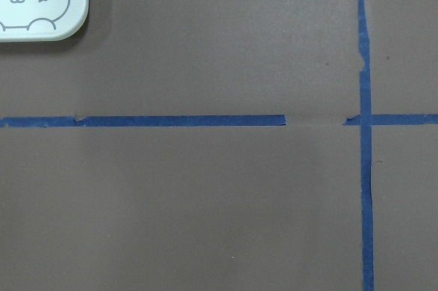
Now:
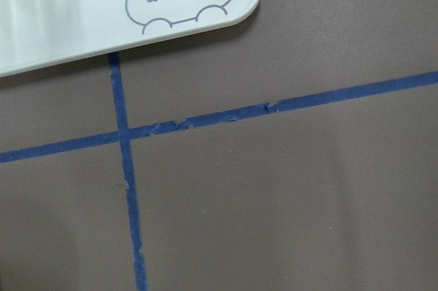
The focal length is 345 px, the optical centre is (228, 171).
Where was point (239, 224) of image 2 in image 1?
[32, 221]
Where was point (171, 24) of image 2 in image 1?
[4, 27]
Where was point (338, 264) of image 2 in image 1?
[110, 268]
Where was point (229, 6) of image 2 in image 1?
[59, 22]
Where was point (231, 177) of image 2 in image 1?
[33, 178]
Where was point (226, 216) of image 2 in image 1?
[22, 212]
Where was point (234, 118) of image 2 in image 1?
[46, 125]
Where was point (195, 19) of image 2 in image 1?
[27, 28]
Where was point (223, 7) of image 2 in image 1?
[53, 21]
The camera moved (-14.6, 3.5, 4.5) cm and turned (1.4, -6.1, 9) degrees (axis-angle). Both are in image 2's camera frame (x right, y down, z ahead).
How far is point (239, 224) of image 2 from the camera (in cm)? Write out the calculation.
Match in image 1: (32, 221)
Lens distortion: small
Corrected for the turn = (32, 221) rotated by (-1.4, 6.1, -9) degrees = (87, 253)
Disparity in x = 87 - 239 = -152 px
Pixels from centre = 87 - 228 = -141 px
Depth = (focal length * move right - pixels from centre * move ahead) / disparity = (345 * (-14.6) - (-141) * 4.5) / (-152) = (-5037 - (-634.5)) / (-152) = -4402.5 / (-152) = 29.0 cm
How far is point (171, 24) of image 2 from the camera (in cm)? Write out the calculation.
Match in image 1: (4, 27)
Lens distortion: small
Corrected for the turn = (4, 27) rotated by (-1.4, 6.1, -9) degrees = (37, 77)
Disparity in x = 37 - 171 = -134 px
Pixels from centre = 37 - 228 = -191 px
Depth = (focal length * move right - pixels from centre * move ahead) / disparity = (345 * (-14.6) - (-191) * 4.5) / (-134) = (-5037 - (-859.5)) / (-134) = -4177.5 / (-134) = 31.2 cm
